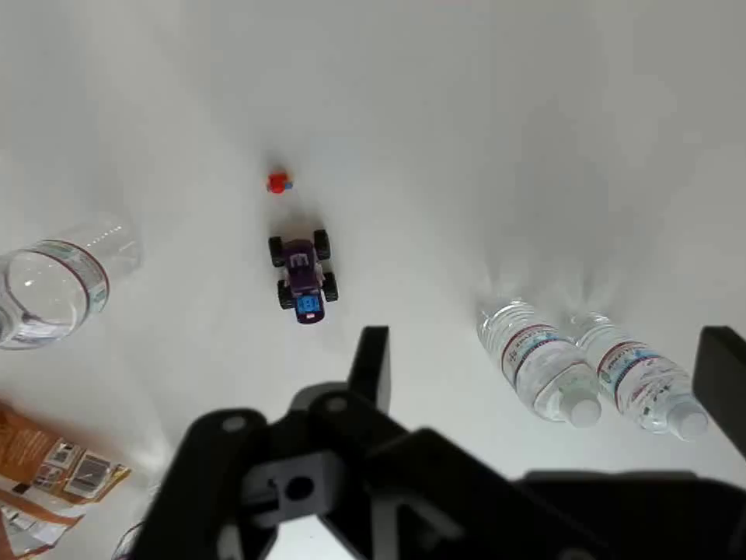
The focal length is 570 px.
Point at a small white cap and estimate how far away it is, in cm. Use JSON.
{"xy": [688, 417], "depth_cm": 44.2}
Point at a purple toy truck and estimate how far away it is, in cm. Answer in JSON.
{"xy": [305, 282], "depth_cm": 49.6}
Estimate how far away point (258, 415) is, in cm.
11.1
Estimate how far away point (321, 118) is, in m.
0.50
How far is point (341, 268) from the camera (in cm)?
54.2
